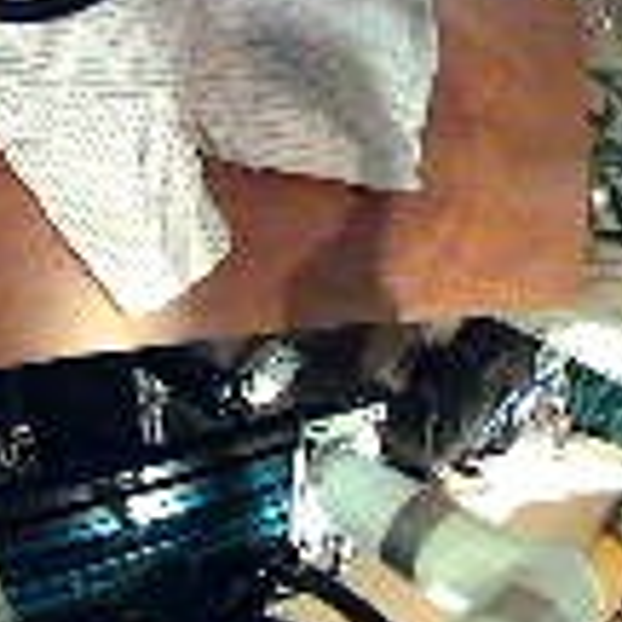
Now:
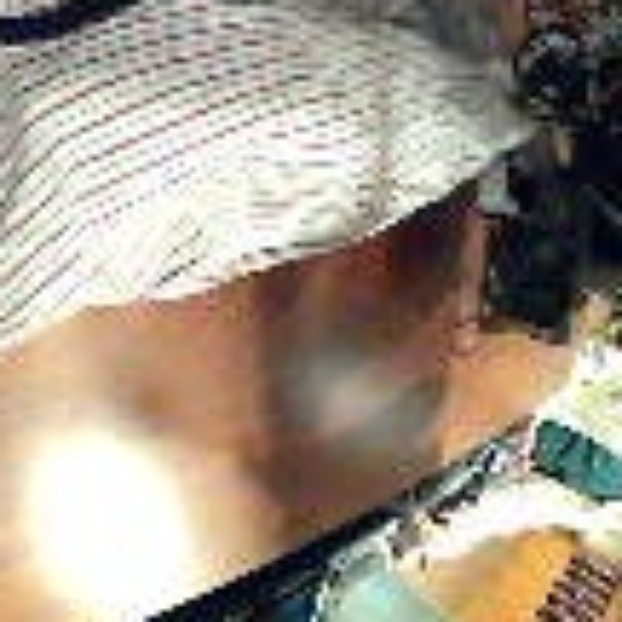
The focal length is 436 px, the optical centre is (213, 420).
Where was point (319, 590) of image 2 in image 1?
[293, 462]
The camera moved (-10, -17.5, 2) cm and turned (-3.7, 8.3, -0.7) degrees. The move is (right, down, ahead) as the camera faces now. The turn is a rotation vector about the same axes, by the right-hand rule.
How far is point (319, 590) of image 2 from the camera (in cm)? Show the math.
Match in image 1: (293, 462)
Lens distortion: too large to triangulate
Depth: about 45.9 cm
